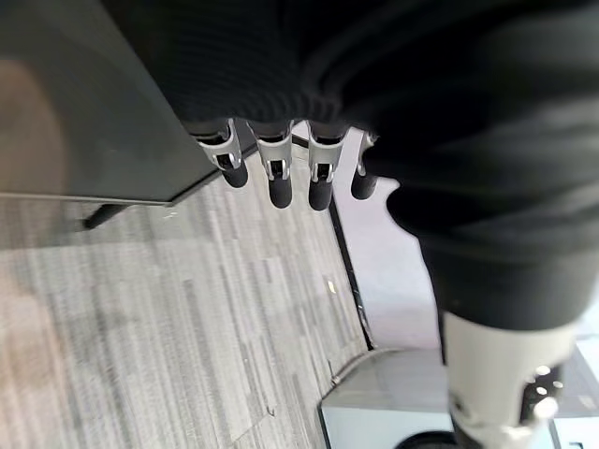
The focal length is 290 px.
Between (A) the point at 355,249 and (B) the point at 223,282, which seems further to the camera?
(A) the point at 355,249

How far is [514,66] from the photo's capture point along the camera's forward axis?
0.04 meters

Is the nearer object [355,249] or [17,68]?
[17,68]

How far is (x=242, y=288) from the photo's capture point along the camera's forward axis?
89.6 cm

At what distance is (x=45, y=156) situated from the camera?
0.915 feet

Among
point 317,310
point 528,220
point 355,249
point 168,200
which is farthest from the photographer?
point 355,249

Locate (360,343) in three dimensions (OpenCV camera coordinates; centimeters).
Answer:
(25.7, 47.8, 137.5)

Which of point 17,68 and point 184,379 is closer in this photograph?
point 17,68

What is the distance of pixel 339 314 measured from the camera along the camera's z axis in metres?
1.29

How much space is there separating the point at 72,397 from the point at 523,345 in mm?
694

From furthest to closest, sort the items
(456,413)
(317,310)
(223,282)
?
(317,310) > (223,282) > (456,413)

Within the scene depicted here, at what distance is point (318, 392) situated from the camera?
3.435 ft

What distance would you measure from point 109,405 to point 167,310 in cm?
20.8

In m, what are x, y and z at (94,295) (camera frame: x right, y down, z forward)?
(-0.423, 0.105, 0.586)

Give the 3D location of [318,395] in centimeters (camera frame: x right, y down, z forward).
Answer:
(4.5, 54.4, 104.2)

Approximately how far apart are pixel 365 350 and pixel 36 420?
1.20 metres

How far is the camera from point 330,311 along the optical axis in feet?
4.09

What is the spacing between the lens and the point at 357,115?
67 millimetres

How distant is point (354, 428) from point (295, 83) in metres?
1.09

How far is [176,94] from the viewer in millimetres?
81

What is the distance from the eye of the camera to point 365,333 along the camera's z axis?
1448 mm

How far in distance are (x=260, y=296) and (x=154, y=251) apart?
1.171 ft

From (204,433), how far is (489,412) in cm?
78.2
